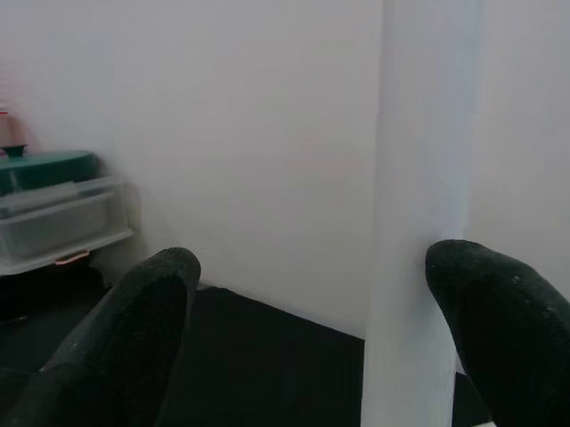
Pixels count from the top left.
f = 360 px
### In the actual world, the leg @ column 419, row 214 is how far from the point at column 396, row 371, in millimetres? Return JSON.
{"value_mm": 47}

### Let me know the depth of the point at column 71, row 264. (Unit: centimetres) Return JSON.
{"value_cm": 80.0}

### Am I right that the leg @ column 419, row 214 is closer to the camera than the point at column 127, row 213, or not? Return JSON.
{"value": true}

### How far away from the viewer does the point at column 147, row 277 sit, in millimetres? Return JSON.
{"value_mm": 76}

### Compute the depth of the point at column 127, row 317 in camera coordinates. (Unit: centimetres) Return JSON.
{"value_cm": 6.6}

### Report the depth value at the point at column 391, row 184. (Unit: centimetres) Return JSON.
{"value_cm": 10.4}

